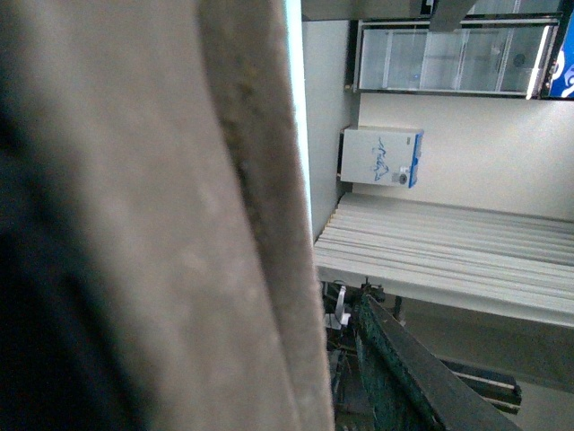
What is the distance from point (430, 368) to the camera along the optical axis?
0.070 metres

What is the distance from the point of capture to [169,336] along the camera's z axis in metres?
0.074

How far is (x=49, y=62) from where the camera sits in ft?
0.222

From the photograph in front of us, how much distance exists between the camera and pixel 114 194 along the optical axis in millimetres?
71

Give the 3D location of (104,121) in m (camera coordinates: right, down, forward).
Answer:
(-0.036, -0.020, 0.071)

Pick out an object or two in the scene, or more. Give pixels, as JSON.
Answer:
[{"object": "wide blurred brown band", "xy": [179, 224]}, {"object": "whitish tie", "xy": [342, 316]}]

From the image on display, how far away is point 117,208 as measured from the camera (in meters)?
0.071

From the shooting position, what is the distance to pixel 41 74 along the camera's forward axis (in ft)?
0.221

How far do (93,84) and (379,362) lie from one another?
8.5cm

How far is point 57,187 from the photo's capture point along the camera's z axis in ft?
0.225

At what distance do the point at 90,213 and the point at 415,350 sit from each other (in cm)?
7.2

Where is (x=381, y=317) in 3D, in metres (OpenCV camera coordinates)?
(0.023, 0.023, 0.086)

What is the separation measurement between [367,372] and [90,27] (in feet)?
0.323

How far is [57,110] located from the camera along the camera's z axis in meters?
0.068
